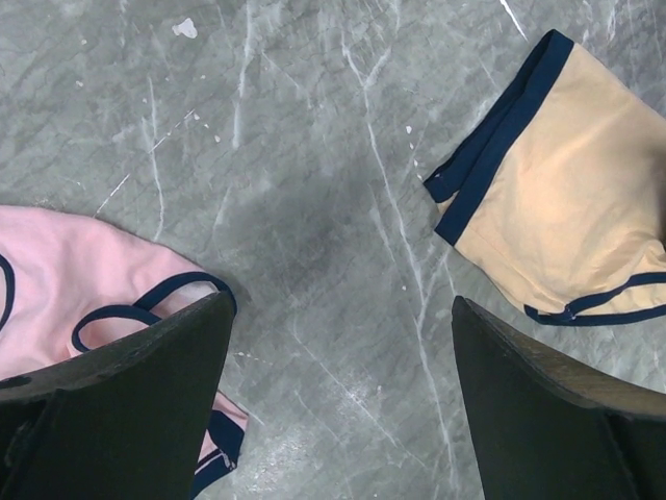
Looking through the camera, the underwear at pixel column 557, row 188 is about 281 millimeters away.
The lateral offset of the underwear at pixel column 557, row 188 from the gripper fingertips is 129 millimeters to the right.
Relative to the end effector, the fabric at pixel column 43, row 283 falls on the left.
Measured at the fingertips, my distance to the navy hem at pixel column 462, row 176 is 154 millimeters.
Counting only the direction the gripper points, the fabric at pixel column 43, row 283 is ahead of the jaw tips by 40 millimeters.
